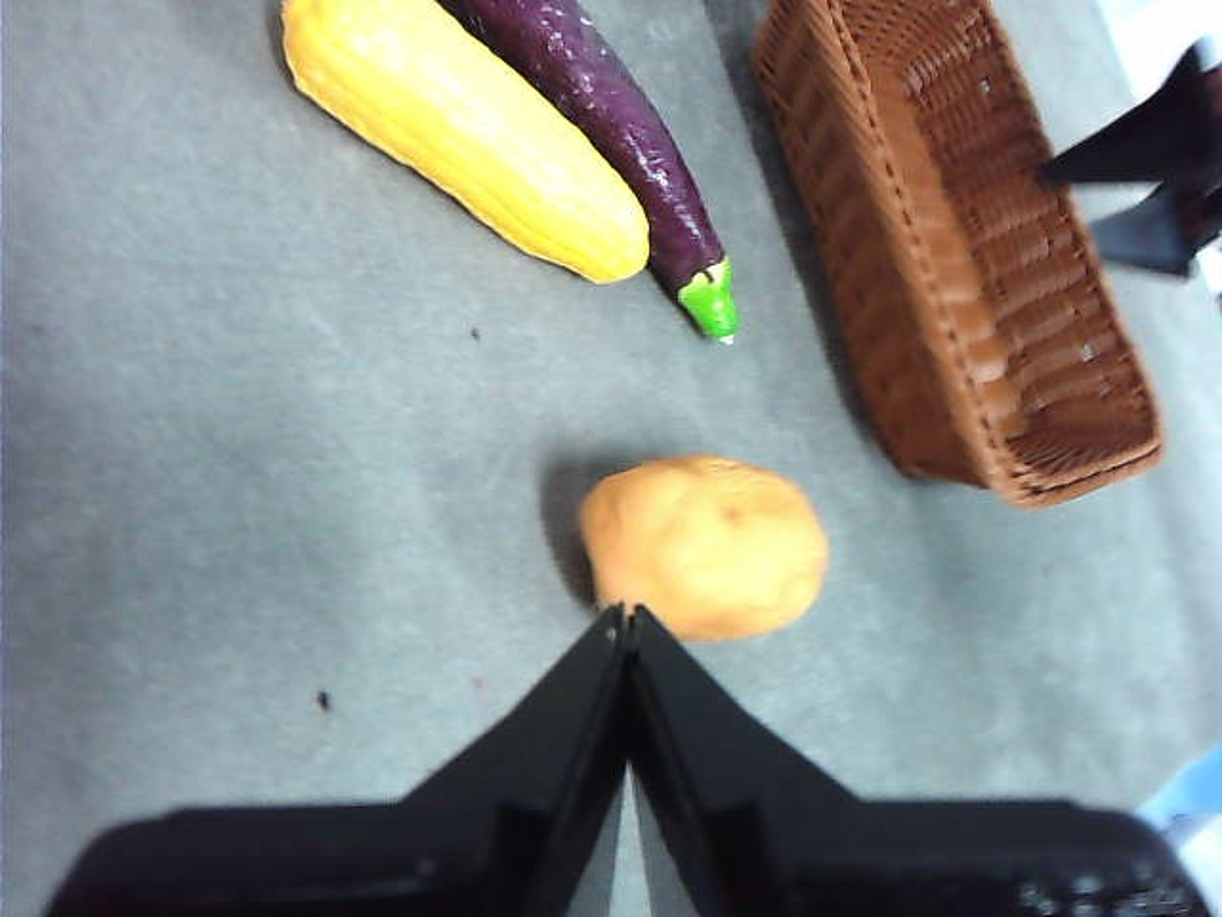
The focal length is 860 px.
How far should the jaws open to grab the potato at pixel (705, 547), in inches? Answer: 2.2
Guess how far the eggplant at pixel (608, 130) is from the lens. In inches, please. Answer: 12.2
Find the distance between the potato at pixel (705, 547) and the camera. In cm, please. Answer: 24.4
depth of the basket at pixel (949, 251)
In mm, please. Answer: 514
